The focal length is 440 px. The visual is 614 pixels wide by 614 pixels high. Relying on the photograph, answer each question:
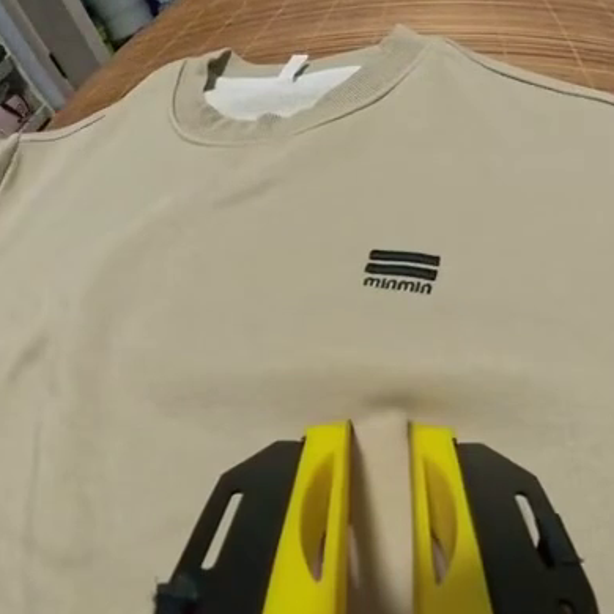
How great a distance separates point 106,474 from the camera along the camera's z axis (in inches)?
8.16

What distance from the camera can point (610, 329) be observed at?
0.552 feet

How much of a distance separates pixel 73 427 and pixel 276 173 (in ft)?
0.650

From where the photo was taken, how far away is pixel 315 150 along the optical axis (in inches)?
11.92

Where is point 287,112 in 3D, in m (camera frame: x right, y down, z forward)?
(-0.019, -0.152, 0.344)

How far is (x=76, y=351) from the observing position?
0.870ft

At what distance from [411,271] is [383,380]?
0.201 feet

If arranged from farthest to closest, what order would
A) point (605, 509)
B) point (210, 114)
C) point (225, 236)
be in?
1. point (210, 114)
2. point (225, 236)
3. point (605, 509)

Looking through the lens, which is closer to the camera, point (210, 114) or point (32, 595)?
point (32, 595)

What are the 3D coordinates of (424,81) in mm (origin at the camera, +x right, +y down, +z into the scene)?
(80, -178, 322)

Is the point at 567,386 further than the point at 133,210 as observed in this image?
No

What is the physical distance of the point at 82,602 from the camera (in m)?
0.172

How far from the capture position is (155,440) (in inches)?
8.24

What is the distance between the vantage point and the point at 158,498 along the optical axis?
190mm

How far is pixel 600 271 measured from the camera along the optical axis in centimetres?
18.7

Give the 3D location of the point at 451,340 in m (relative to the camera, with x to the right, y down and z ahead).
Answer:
(0.063, 0.013, 0.190)

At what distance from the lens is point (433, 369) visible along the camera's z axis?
184mm

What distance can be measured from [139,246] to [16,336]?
4.48 inches

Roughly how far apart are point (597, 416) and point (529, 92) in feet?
0.821

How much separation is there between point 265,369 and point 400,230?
0.102 m

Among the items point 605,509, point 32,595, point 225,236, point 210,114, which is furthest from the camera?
point 210,114

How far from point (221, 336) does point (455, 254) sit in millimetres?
126

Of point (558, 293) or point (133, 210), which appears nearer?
point (558, 293)
